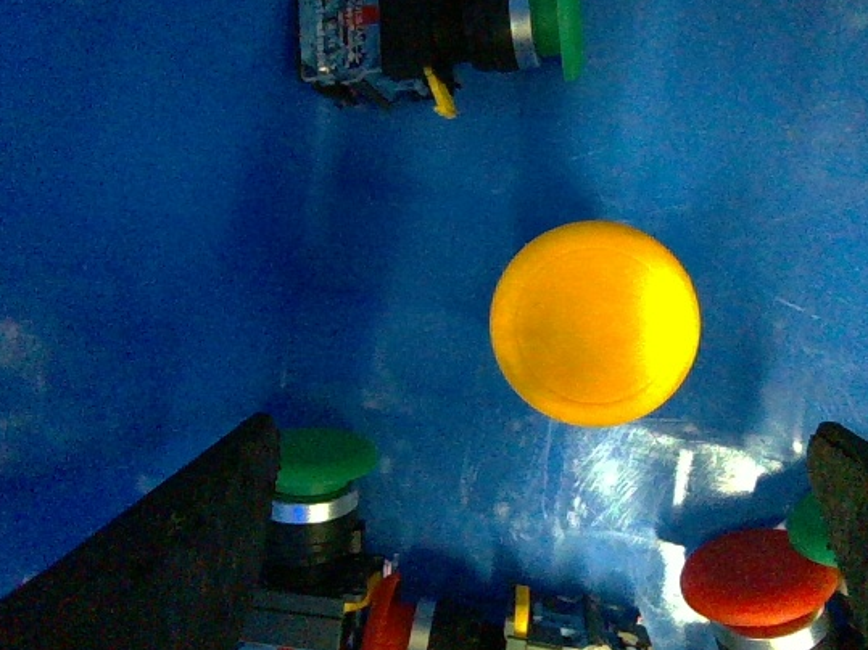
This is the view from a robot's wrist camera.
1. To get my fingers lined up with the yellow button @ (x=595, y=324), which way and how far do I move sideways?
1.2 cm right
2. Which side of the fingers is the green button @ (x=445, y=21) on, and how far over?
1.7 cm left
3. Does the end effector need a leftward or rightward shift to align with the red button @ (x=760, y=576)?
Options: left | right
right
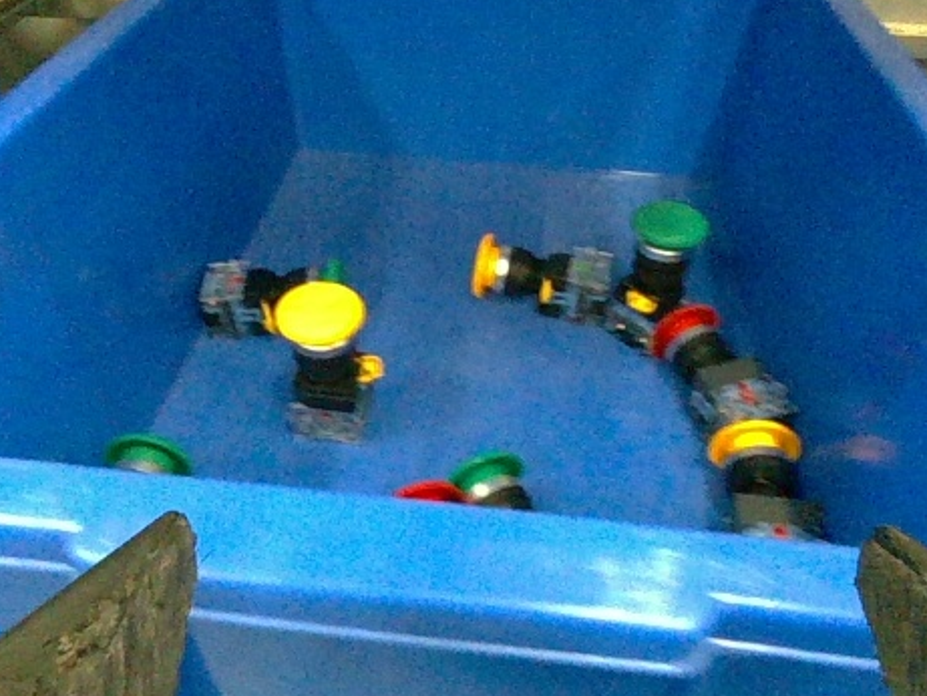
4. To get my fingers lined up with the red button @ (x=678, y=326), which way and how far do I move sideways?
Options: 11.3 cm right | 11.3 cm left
11.3 cm right
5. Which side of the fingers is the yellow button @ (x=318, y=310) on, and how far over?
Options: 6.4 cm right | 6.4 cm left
6.4 cm left
